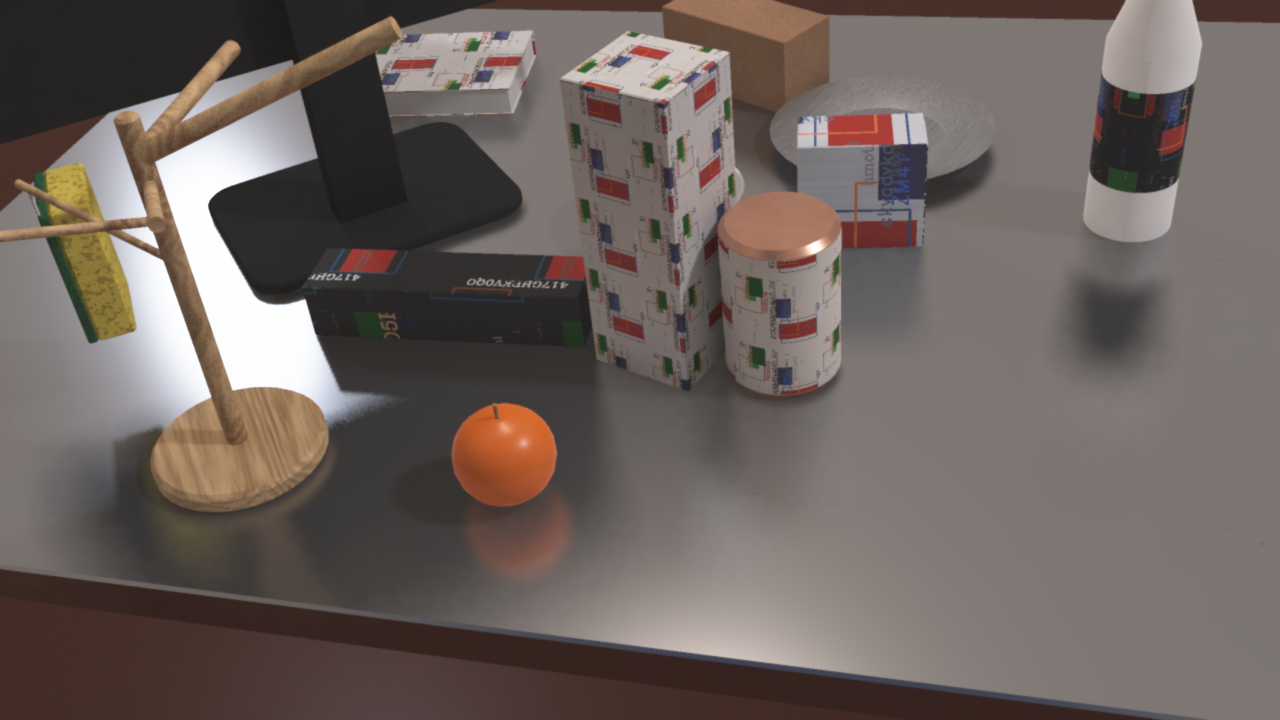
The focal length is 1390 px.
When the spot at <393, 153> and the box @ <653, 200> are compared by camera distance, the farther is the spot at <393, 153>.
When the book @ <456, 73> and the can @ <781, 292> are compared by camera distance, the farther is the book.
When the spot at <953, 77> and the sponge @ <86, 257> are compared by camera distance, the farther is the spot at <953, 77>.
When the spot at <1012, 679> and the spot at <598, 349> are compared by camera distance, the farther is the spot at <598, 349>.
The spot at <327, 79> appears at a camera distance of 1003 millimetres.
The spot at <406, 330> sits 952 millimetres from the camera.
